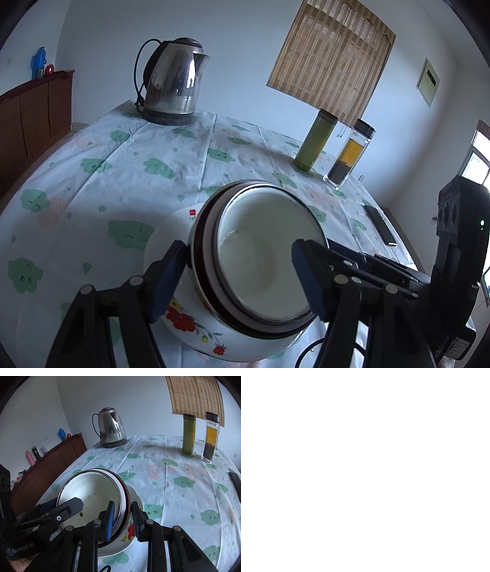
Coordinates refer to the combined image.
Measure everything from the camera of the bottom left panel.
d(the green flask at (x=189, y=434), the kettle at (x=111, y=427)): 401 mm
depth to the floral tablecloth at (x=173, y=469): 272 mm
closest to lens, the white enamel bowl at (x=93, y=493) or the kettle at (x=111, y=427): the white enamel bowl
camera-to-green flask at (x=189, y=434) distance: 277 mm
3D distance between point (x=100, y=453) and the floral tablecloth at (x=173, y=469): 369 mm
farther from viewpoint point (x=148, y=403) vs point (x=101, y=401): point (x=101, y=401)
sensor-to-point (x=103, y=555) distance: 101 mm
